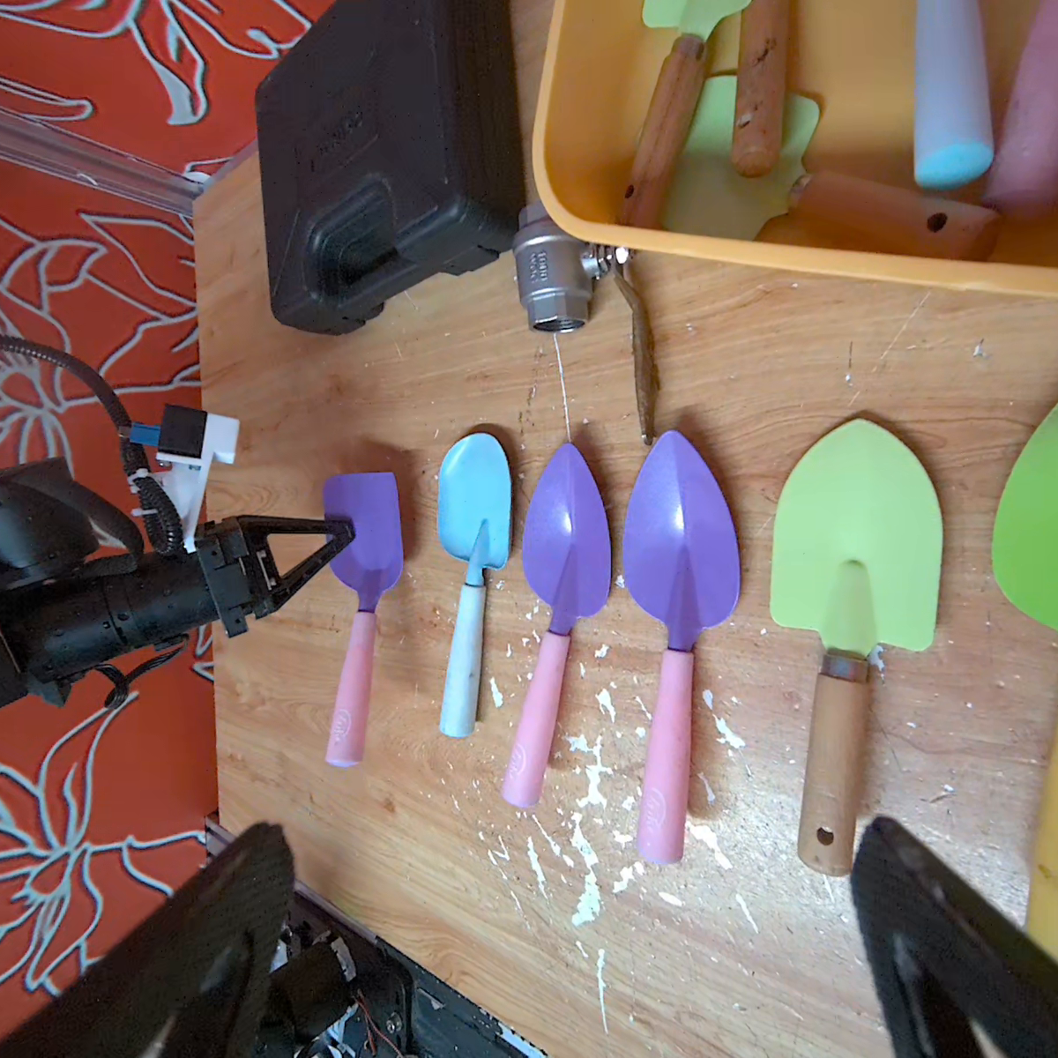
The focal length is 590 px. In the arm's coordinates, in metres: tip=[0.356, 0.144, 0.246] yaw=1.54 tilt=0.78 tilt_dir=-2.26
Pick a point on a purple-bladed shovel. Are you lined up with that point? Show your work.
Purple-bladed shovel: pixel (565, 545)
Going straight down, the gripper lands at: (875, 630)
Gap right in the picture: about -0.180 m
Gap up in the picture: about 0.028 m
Picture right, in the arm's axes = (cos(yaw), sin(yaw)) = (cos(1.54), sin(1.54)) = (0.031, 1.000)
Picture up, in the arm's axes = (-sin(yaw), cos(yaw)) = (-1.000, 0.031)
Move = gap right * picture right + gap up * picture up = -0.180 * (0.031, 1.000) + 0.028 * (-1.000, 0.031) = (-0.034, -0.179) m
Goal = tip + move = (0.356, 0.144) + (-0.034, -0.179) = (0.322, -0.035) m
Length of the move = sqrt((-0.034)^2 + (-0.179)^2) = 0.182 m
Lined up (within 0.02 m)? 0.182 >= 0.02, so no
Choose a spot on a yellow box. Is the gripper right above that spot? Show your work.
Yellow box: pixel (865, 78)
Going straight down, the gripper lands at: (875, 630)
Gap right in the picture: about -0.006 m
Gap up in the picture: about 0.233 m
Picture right, in the arm's axes = (cos(yaw), sin(yaw)) = (cos(1.54), sin(1.54)) = (0.031, 1.000)
Picture up, in the arm's axes = (-sin(yaw), cos(yaw)) = (-1.000, 0.031)
Move = gap right * picture right + gap up * picture up = -0.006 * (0.031, 1.000) + 0.233 * (-1.000, 0.031) = (-0.233, 0.001) m
Goal = tip + move = (0.356, 0.144) + (-0.233, 0.001) = (0.123, 0.145) m
Length of the move = sqrt((-0.233)^2 + 0.001^2) = 0.233 m
Lined up (within 0.02 m)? 0.233 >= 0.02, so no
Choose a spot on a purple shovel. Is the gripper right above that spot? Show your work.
Purple shovel: pixel (359, 497)
Going straight down, the gripper lands at: (875, 630)
Gap right in the picture: about -0.371 m
Gap up in the picture: about 0.056 m
Picture right, in the arm's axes = (cos(yaw), sin(yaw)) = (cos(1.54), sin(1.54)) = (0.031, 1.000)
Picture up, in the arm's axes = (-sin(yaw), cos(yaw)) = (-1.000, 0.031)
Move = gap right * picture right + gap up * picture up = -0.371 * (0.031, 1.000) + 0.056 * (-1.000, 0.031) = (-0.068, -0.369) m
Goal = tip + move = (0.356, 0.144) + (-0.068, -0.369) = (0.288, -0.225) m
Length of the move = sqrt((-0.068)^2 + (-0.369)^2) = 0.375 m
Lined up (within 0.02 m)? 0.375 >= 0.02, so no
